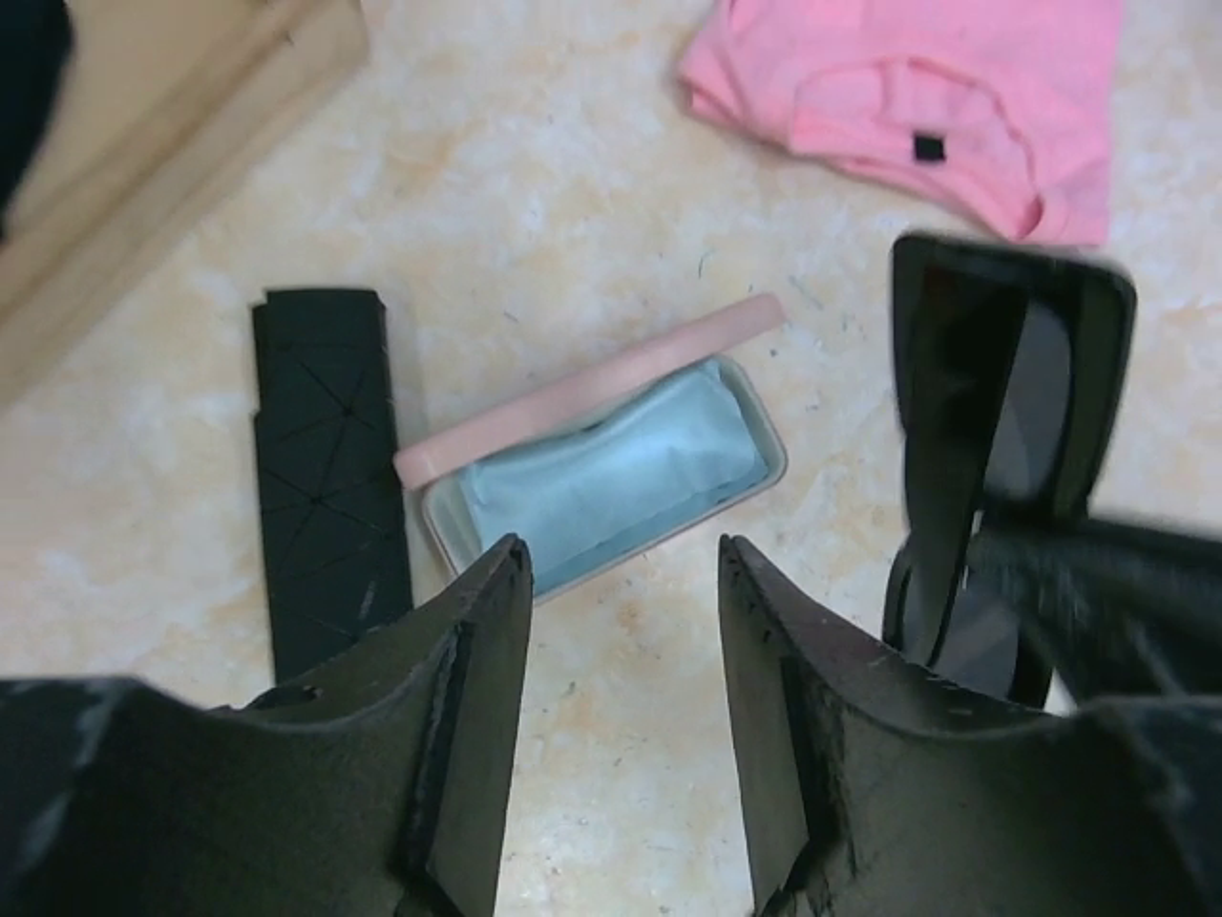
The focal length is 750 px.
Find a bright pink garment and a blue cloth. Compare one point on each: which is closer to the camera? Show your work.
Bright pink garment: at (969, 104), depth ≈ 40.5 cm
Blue cloth: at (592, 495), depth ≈ 34.3 cm
Depths: 34.3 < 40.5
Closer: blue cloth
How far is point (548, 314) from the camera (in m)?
0.36
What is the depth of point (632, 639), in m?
0.34
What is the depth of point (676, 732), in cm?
33.3
